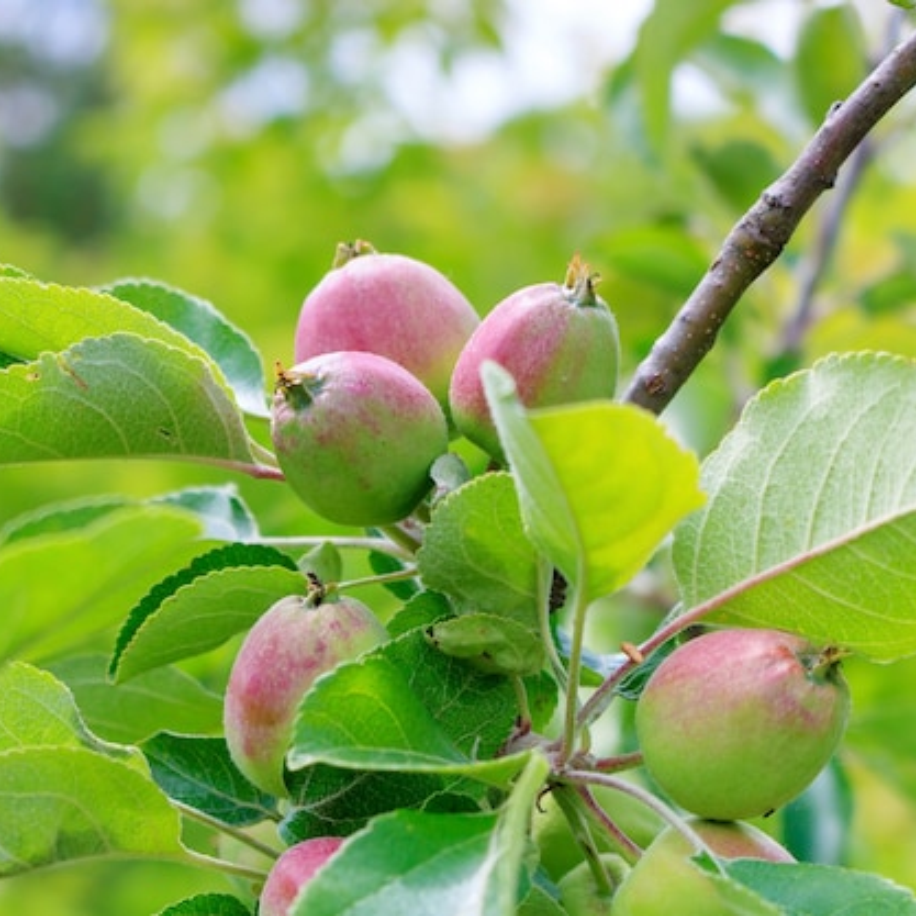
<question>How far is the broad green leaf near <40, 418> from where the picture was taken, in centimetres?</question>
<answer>36.9 centimeters</answer>
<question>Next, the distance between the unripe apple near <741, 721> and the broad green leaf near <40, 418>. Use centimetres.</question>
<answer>11.8 centimeters</answer>
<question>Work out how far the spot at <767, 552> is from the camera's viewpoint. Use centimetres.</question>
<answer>34.7 centimeters</answer>
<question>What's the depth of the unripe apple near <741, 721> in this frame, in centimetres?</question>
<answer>33.4 centimeters</answer>
